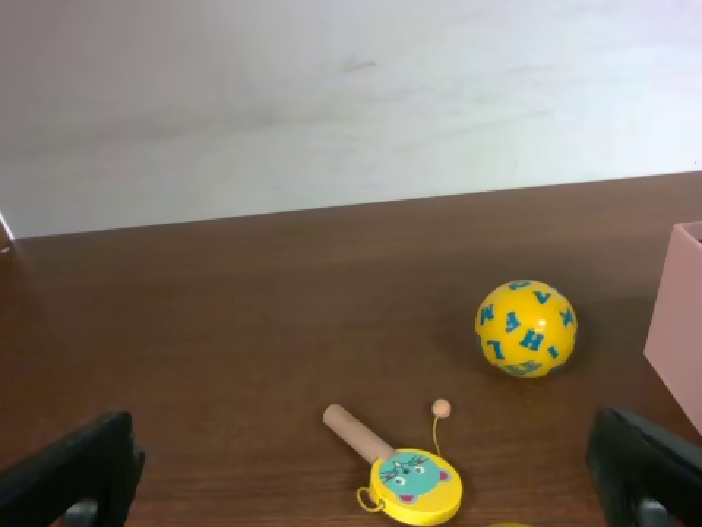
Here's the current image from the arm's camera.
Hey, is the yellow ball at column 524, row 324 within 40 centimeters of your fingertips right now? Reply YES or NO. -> YES
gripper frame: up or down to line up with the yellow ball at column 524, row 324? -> down
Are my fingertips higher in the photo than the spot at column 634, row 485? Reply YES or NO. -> YES
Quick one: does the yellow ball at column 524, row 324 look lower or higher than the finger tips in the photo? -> higher
